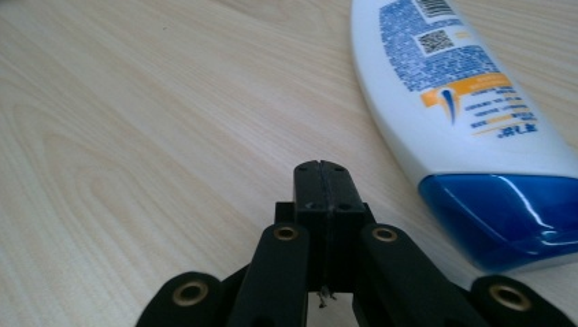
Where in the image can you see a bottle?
[452, 114]
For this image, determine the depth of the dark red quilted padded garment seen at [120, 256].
No dark red quilted padded garment in view, so I can't say.
